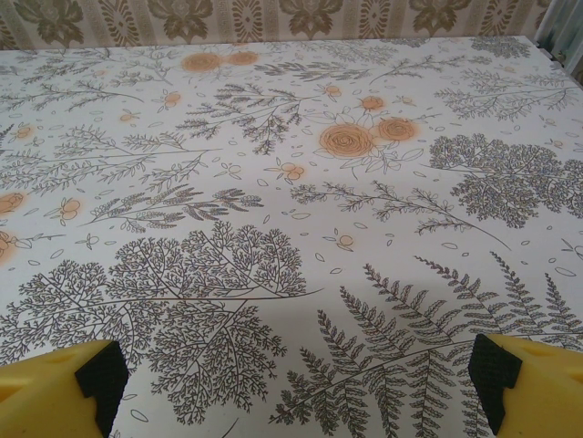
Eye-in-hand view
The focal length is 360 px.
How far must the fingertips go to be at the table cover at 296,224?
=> About 12.6 centimeters.
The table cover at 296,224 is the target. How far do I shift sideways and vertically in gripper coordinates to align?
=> Right 0.1 centimeters, down 2.2 centimeters.
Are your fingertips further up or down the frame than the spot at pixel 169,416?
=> Up.
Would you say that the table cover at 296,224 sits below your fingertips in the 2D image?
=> No.
